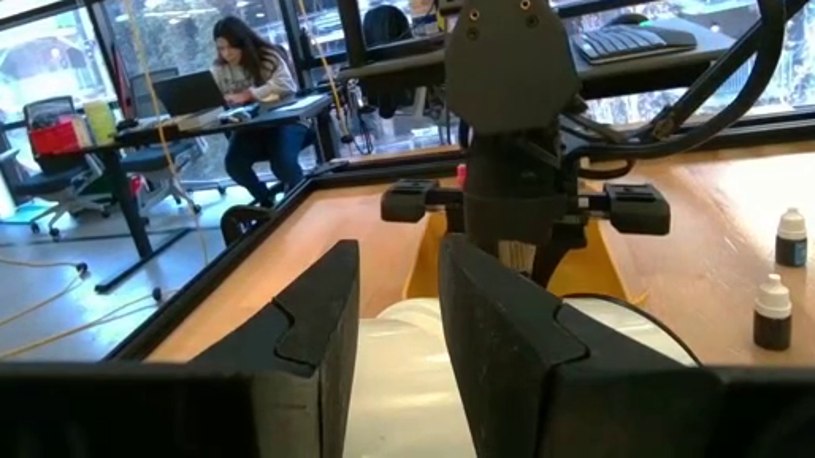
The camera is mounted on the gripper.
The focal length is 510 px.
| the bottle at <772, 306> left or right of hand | Right. |
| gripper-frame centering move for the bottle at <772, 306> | 10.9 in to the right / 5.8 in down. |
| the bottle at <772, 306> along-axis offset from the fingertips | 7.9 in. |
